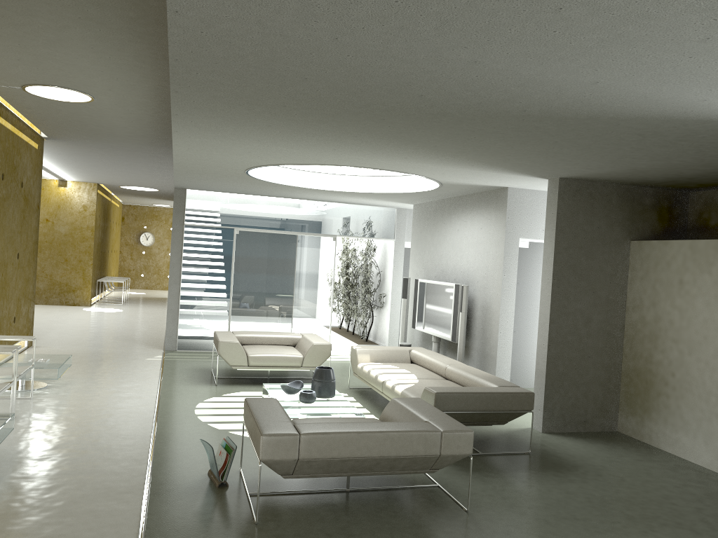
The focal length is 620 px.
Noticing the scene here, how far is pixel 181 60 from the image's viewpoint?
331cm

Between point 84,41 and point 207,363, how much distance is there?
5.48 meters

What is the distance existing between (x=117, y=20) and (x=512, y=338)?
547 centimetres

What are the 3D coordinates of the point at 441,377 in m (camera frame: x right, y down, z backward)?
(0.94, 1.25, -7.10)

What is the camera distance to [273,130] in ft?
16.5

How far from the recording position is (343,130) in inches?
191

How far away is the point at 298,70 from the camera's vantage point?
335cm

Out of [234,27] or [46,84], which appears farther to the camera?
[46,84]

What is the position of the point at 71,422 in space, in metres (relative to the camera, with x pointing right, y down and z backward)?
(-2.71, 1.45, -5.87)

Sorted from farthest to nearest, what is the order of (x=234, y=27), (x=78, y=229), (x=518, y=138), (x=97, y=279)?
(x=97, y=279) → (x=78, y=229) → (x=518, y=138) → (x=234, y=27)

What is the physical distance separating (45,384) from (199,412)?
2.17 metres

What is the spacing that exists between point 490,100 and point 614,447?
4106mm

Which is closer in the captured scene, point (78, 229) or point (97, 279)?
point (78, 229)

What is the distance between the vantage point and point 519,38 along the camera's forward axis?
2691mm

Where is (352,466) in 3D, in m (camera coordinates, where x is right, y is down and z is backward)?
(-0.04, 1.31, -4.14)

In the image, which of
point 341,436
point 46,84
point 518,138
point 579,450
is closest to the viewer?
point 341,436

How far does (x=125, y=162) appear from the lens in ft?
39.8

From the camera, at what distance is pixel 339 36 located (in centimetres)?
280

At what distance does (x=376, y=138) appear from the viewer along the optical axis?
5.07 meters

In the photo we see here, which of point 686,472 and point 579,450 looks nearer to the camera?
point 686,472

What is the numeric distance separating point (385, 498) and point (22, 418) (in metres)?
3.66

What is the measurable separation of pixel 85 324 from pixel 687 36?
1267 cm

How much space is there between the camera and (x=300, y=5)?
2481mm
